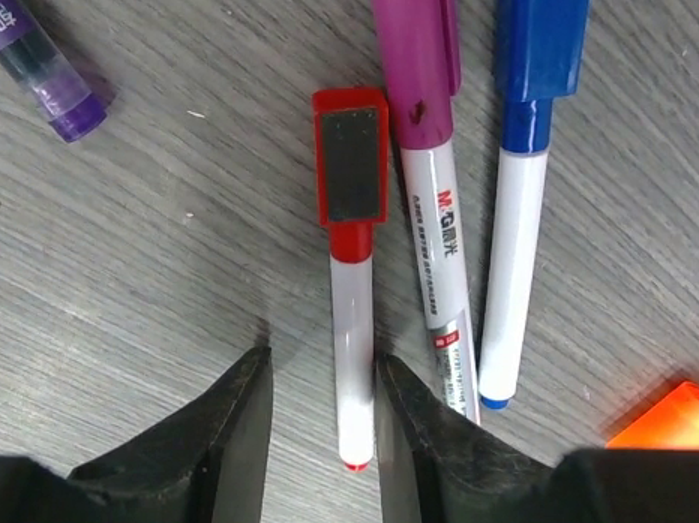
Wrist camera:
Horizontally speaking, is the orange cap seen at (696, 420) right of the tool tip?
Yes
Is the red pen cap seen at (350, 114) inside 0.028 metres of the manipulator's finger tips?
No
Find the depth of the orange cap seen at (696, 420). [metres]
Approx. 0.156 metres
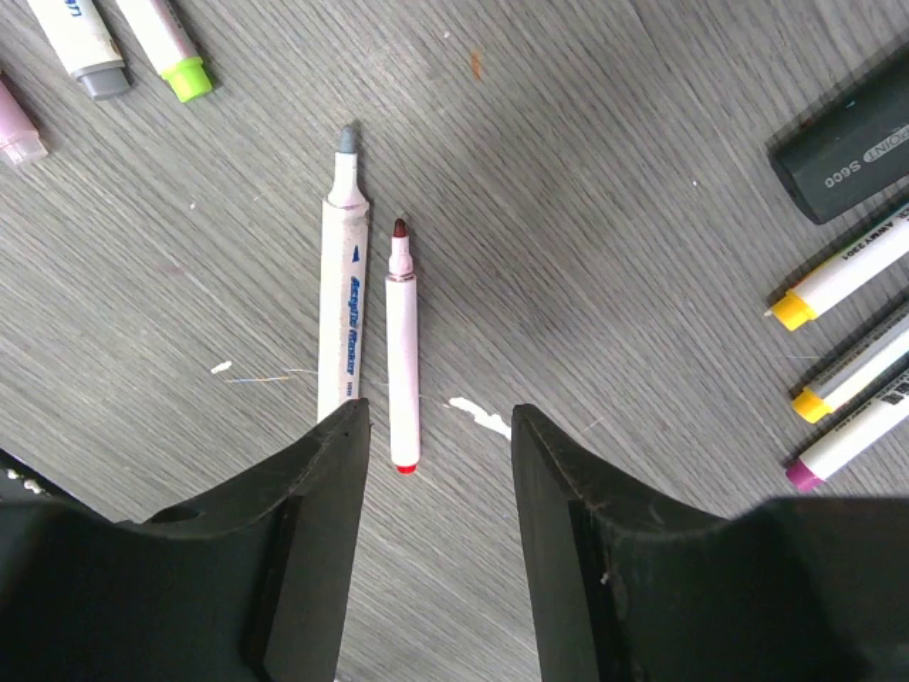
Horizontally speaking, is the black highlighter right of the tool tip?
Yes
Is the pen seen at (402, 280) inside 0.019 metres of the manipulator's finger tips?
No
Find the depth of the black highlighter. [metres]
Approx. 0.132 metres
